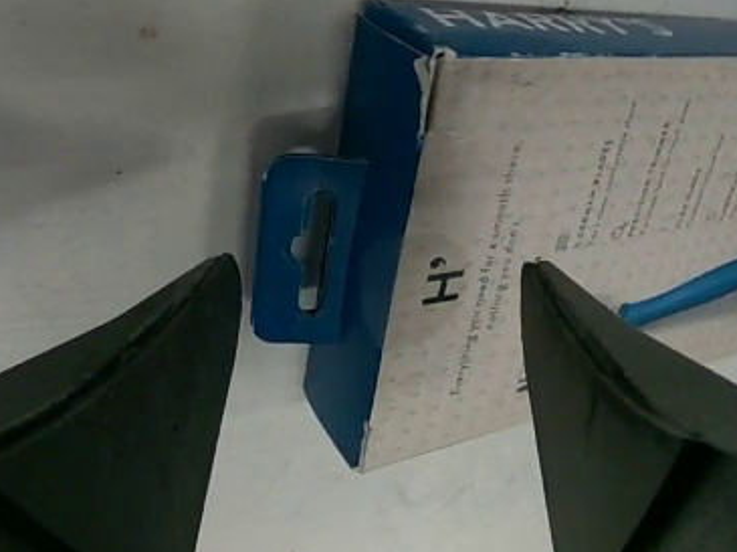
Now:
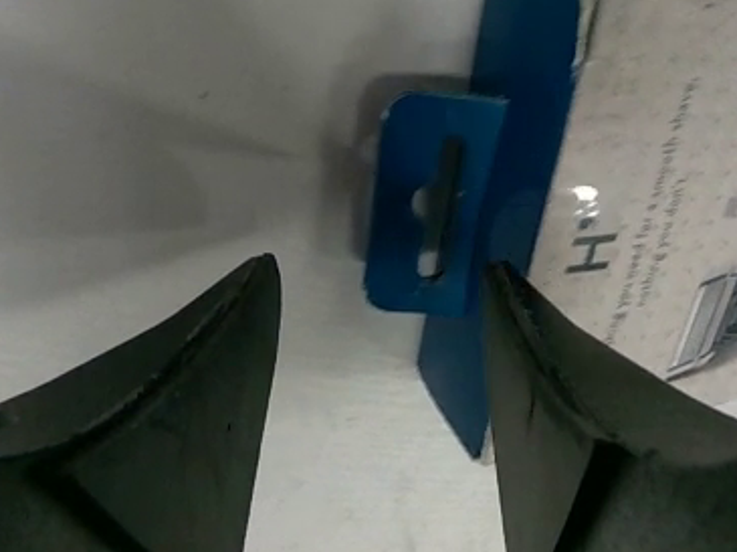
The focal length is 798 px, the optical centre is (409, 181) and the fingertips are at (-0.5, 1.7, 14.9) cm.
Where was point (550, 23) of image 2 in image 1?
[399, 98]
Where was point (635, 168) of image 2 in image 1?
[476, 215]
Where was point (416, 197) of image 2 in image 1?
[294, 243]
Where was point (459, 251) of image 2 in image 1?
[334, 288]
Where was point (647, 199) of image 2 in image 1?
[488, 239]
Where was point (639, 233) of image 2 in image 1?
[483, 268]
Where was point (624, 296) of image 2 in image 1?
[475, 321]
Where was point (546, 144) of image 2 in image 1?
[400, 199]
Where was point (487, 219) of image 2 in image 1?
[356, 261]
